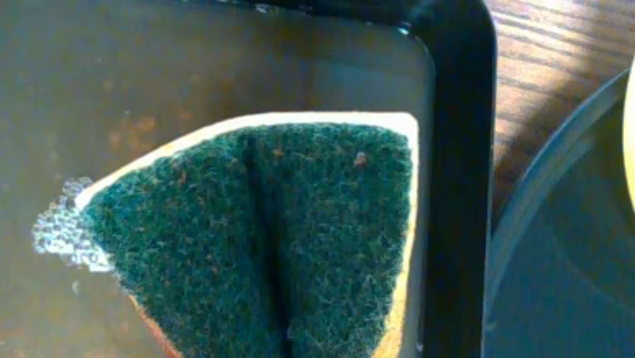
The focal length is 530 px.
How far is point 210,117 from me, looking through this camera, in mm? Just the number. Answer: 193
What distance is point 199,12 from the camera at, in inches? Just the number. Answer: 7.8
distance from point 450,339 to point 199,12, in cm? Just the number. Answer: 14.6
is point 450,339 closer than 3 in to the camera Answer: No.
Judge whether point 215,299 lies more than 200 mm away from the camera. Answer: No.
